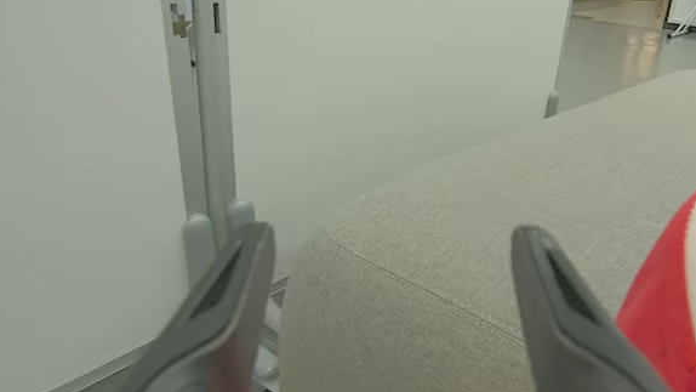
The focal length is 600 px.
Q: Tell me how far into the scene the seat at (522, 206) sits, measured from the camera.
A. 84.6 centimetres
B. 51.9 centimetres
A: B
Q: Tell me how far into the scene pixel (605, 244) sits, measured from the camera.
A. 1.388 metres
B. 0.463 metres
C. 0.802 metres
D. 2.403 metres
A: B
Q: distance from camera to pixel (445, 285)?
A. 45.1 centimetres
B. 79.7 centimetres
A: A
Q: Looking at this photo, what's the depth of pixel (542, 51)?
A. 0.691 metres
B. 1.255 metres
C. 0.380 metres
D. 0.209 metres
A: B
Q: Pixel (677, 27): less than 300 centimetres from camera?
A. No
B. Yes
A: A
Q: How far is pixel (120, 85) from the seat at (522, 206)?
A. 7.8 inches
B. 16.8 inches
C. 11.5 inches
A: B
